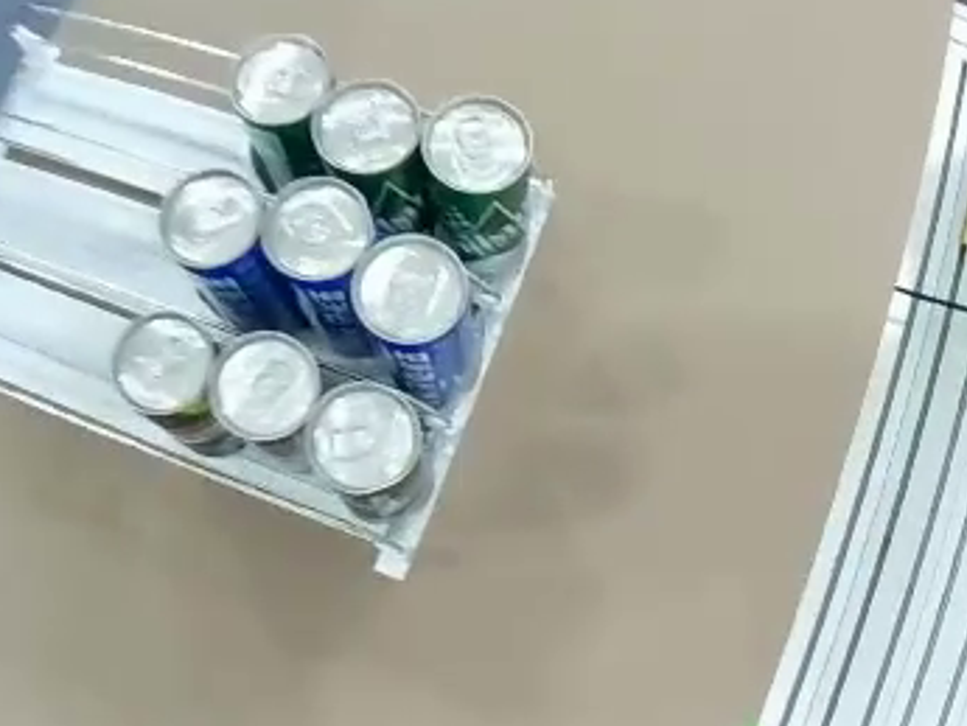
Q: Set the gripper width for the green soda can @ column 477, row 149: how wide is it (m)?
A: 0.047 m
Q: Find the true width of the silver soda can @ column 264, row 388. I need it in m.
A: 0.050 m
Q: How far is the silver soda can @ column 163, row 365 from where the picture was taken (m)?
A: 0.465 m
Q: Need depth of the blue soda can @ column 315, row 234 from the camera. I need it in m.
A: 0.452 m
